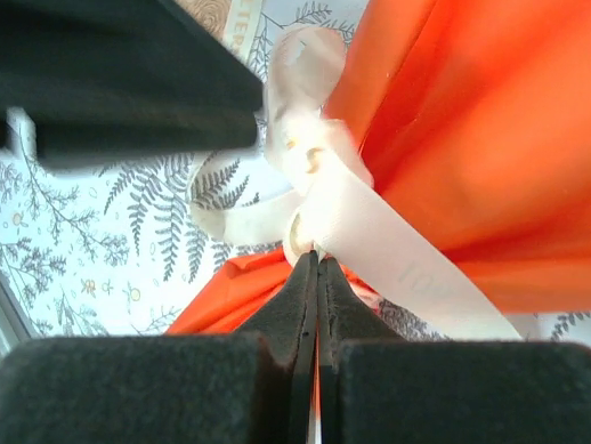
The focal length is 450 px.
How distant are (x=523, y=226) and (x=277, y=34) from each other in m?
0.185

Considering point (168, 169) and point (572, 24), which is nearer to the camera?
point (572, 24)

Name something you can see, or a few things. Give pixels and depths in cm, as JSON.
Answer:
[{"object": "ribbon", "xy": [380, 239], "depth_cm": 14.8}, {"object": "paper", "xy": [529, 106], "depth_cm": 15.8}]

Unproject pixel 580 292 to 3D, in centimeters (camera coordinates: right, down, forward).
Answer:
(10.6, 2.7, 16.1)

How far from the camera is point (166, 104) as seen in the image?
12.1cm

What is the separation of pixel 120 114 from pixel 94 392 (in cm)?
10.1

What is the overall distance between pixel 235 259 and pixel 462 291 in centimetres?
11.1

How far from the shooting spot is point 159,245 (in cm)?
30.2

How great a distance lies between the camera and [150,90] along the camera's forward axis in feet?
0.394

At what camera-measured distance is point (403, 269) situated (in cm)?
15.3

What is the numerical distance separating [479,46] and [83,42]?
147 mm

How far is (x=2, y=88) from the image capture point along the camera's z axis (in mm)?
103

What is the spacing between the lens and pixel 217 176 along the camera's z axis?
28.2cm

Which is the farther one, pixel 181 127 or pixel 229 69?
pixel 181 127

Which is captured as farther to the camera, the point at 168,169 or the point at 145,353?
the point at 168,169

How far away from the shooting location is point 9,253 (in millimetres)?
367

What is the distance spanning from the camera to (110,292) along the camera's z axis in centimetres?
31.8

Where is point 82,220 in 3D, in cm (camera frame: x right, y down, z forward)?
(-15.4, -0.1, 33.4)
